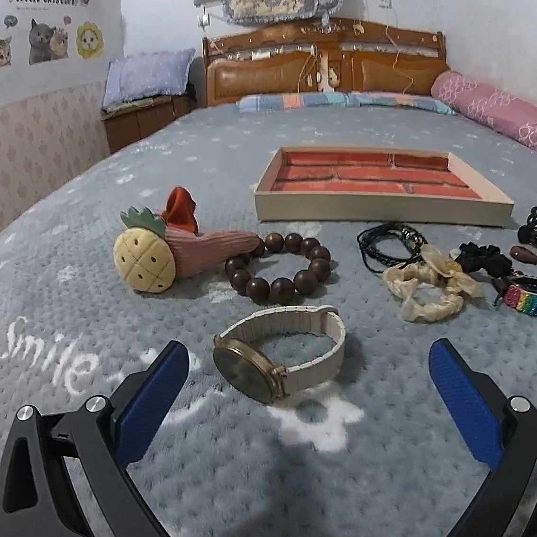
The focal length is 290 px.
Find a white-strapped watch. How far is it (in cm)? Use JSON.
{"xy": [266, 381], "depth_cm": 14.2}
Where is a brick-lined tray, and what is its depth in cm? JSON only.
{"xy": [342, 182], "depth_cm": 43.4}
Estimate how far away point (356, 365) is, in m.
0.170
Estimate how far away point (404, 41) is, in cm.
162.3
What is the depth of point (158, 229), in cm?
21.6
